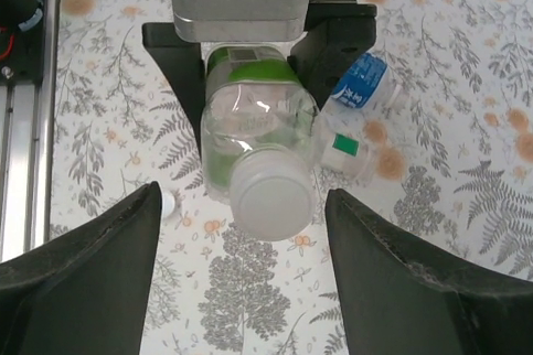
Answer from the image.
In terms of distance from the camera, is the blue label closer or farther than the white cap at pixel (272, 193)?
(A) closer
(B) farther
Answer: (B)
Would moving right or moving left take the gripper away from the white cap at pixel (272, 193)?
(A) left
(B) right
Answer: (A)
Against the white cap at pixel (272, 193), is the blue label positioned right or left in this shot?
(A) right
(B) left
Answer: (A)
